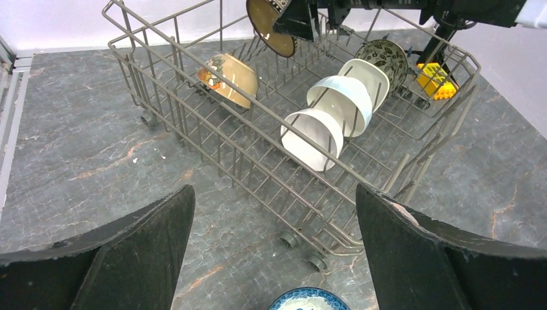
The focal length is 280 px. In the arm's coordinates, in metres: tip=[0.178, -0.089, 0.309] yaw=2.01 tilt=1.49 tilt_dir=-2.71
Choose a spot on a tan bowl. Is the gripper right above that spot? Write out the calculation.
Tan bowl: at (228, 66)
Going straight down, the gripper lands at: (247, 290)
Offset right in the picture ≈ -0.055 m
Offset up in the picture ≈ 0.315 m
Picture right, in the arm's axes = (cos(yaw), sin(yaw)) = (cos(2.01), sin(2.01)) = (-0.425, 0.905)
Picture up, in the arm's axes = (-sin(yaw), cos(yaw)) = (-0.905, -0.425)
Move = offset right · picture right + offset up · picture up = -0.055 · (-0.425, 0.905) + 0.315 · (-0.905, -0.425) = (-0.262, -0.184) m
New position = tip + move = (0.178, -0.089) + (-0.262, -0.184) = (-0.084, -0.273) m
Distance to move = √((-0.262)² + (-0.184)²) = 0.320 m
Lined up (within 0.02 m)? 0.320 ≥ 0.02, so no
